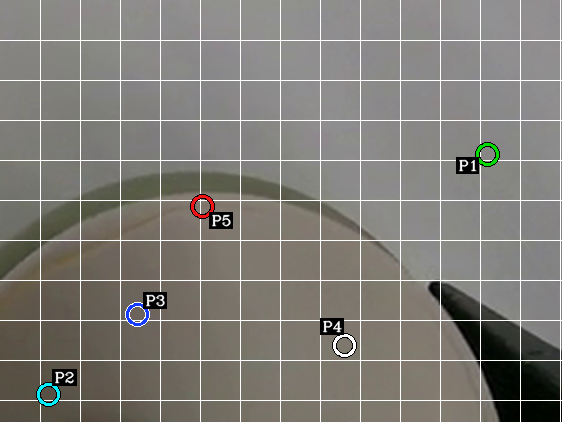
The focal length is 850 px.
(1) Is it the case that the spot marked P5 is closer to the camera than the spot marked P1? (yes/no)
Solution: Yes
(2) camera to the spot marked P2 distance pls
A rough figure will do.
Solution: 73 millimetres
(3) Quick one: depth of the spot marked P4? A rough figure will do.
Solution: 77 millimetres
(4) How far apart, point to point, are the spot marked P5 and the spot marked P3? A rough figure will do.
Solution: 11 millimetres
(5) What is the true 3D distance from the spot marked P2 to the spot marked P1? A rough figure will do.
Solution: 192 millimetres
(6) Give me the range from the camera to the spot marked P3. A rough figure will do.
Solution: 74 millimetres
